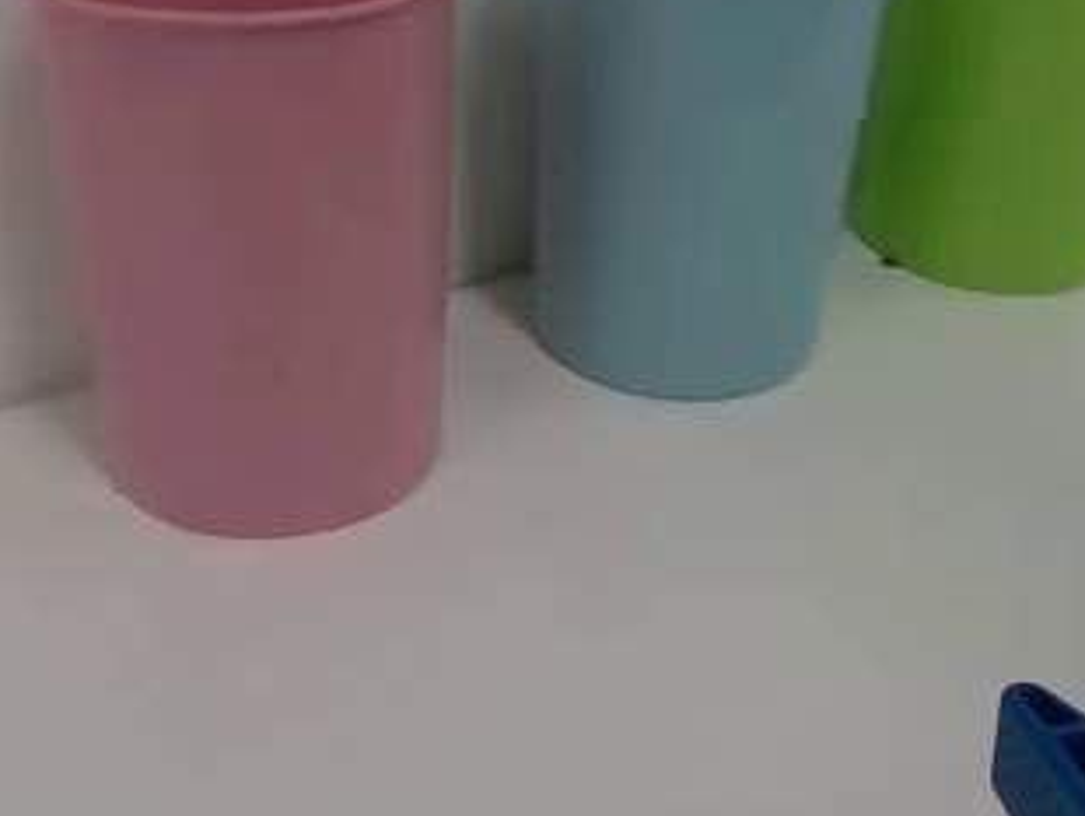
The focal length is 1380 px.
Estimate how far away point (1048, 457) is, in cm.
63.5
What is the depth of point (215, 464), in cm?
55.4
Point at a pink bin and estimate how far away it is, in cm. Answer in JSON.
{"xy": [253, 159], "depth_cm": 48.3}
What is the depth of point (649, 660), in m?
0.517
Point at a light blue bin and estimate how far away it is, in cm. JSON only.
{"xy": [705, 82], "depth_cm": 58.4}
